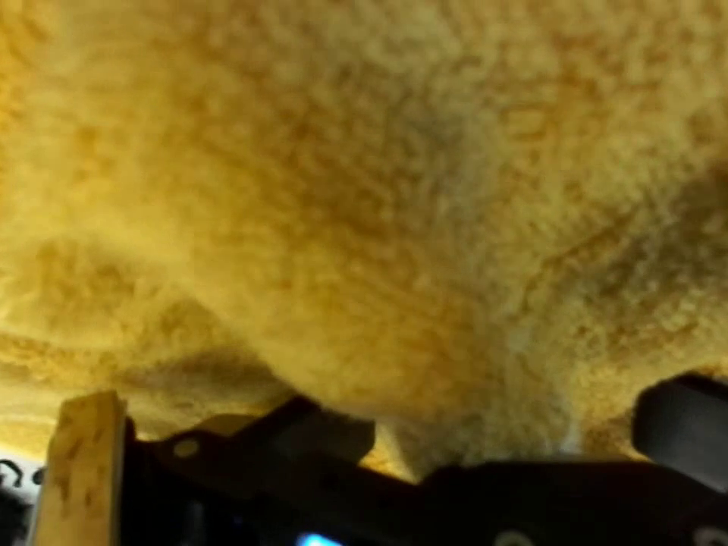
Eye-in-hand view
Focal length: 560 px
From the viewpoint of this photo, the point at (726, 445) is 106 millimeters away.
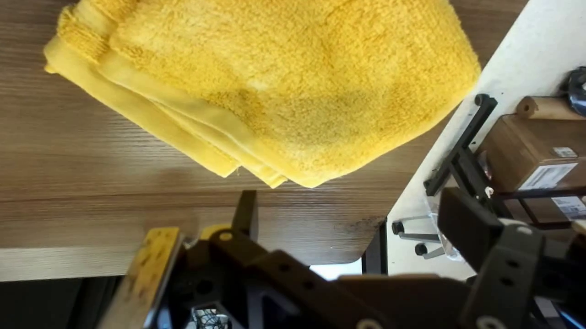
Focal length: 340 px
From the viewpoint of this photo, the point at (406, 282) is 94 millimeters away.
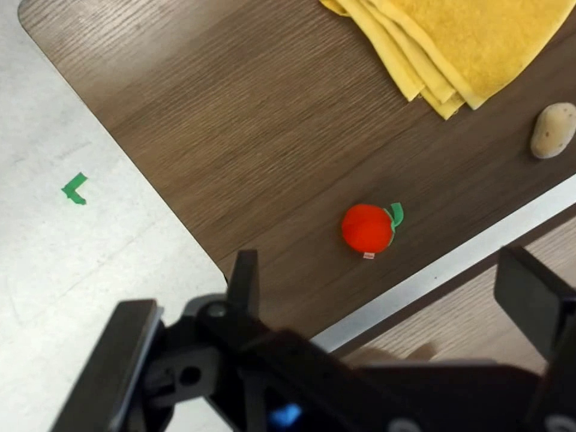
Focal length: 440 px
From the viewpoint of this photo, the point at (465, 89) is 433 millimeters away.
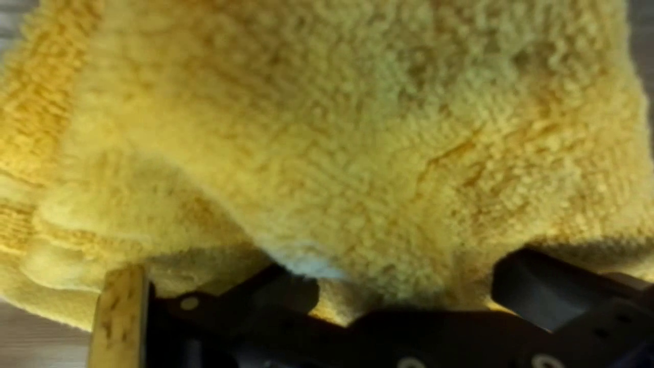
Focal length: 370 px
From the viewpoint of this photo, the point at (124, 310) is 92 millimeters away.
